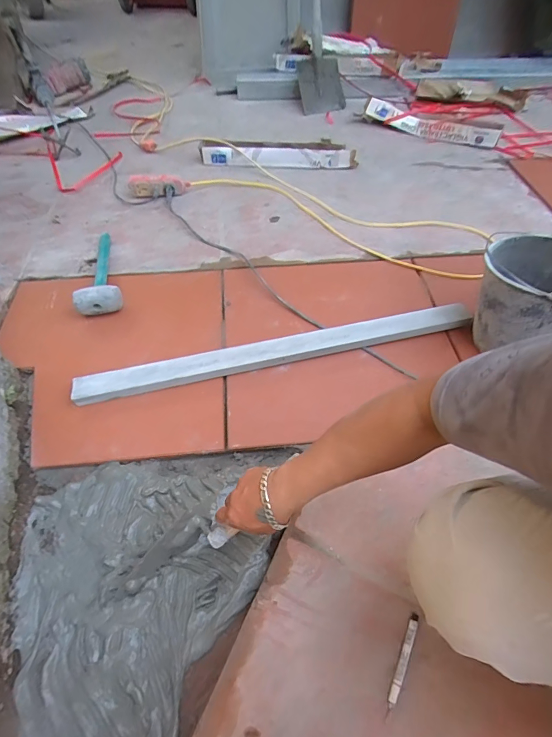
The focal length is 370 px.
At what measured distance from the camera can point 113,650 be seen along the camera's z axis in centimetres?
51.3

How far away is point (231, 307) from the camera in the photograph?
2.887 feet

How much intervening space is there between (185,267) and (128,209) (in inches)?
12.29

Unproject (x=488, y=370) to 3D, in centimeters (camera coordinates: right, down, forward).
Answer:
(18.6, 0.2, 32.6)

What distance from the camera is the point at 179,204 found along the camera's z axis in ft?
3.691

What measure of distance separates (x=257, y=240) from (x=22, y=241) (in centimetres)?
65.4

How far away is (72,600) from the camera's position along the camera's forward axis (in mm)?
550

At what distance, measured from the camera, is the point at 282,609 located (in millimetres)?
536

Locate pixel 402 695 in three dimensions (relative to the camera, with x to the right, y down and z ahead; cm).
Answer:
(16.6, 42.7, 48.7)

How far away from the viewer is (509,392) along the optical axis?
28.2 cm

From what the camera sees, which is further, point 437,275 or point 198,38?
point 198,38

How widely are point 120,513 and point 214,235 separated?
752 mm

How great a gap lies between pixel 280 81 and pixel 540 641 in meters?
2.052

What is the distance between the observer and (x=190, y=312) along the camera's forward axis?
0.859m

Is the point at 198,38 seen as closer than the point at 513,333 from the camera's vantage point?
No

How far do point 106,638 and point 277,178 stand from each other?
1.292m

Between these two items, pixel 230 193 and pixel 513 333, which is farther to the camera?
pixel 230 193

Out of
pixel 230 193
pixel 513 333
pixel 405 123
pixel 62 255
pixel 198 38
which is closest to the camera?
pixel 513 333

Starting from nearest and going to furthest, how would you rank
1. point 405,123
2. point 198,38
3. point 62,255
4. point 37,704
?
point 37,704, point 62,255, point 405,123, point 198,38

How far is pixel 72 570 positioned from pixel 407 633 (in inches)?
19.89

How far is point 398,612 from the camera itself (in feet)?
1.764

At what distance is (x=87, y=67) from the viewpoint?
5.806 feet

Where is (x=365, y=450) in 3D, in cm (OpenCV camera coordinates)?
(10.2, 9.4, 42.4)
